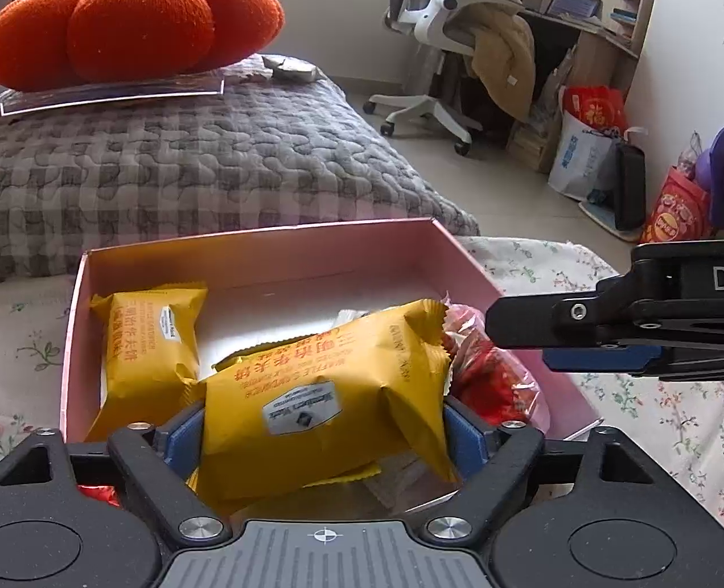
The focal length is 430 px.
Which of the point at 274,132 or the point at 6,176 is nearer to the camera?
the point at 6,176

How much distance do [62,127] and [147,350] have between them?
0.261 metres

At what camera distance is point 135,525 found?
0.054m

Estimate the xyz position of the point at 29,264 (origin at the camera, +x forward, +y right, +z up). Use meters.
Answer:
(0.242, -0.243, 0.023)

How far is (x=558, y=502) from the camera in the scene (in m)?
0.063

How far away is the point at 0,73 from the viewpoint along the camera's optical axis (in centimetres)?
25.1

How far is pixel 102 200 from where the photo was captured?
10.06 inches

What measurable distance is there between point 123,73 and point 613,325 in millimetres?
402

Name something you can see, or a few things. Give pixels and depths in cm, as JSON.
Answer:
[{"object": "red wrapper", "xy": [491, 375], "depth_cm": 19.3}, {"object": "yellow waffle pack", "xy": [326, 398], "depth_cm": 11.6}, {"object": "pink box", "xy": [263, 250], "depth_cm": 27.1}]

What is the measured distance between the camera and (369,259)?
1.021ft

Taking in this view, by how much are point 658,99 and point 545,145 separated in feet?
1.862

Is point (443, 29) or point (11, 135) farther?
point (443, 29)

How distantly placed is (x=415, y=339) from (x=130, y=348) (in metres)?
0.130

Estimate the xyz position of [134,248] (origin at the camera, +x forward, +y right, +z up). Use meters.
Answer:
(0.230, -0.137, 0.028)

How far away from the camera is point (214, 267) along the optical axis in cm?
26.2

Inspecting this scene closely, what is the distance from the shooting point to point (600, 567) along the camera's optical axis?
46 millimetres

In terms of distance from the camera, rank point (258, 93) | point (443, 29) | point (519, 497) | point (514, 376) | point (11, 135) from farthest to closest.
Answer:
point (443, 29) → point (258, 93) → point (11, 135) → point (514, 376) → point (519, 497)

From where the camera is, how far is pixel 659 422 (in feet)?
0.865
